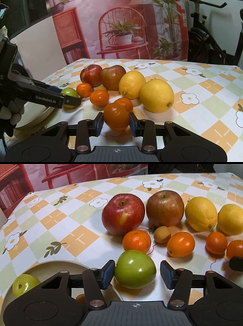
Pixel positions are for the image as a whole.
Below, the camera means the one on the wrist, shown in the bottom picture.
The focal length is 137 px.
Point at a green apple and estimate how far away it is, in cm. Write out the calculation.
Location: (135, 269)
Endpoints: (116, 263), (155, 277)
Size in pixels = sqrt((155 - 116)^2 + (277 - 263)^2) = 41 px
Real size: about 4.3 cm
Distance = focal length * real size / size in pixels = 137 * 4.3 / 41 = 14.4 cm
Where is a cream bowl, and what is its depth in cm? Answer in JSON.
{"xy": [48, 266], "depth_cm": 15.6}
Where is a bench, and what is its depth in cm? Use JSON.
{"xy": [48, 220], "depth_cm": 26.5}
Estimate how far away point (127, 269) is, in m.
0.132
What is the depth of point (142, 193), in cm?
32.2
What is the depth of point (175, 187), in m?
0.341
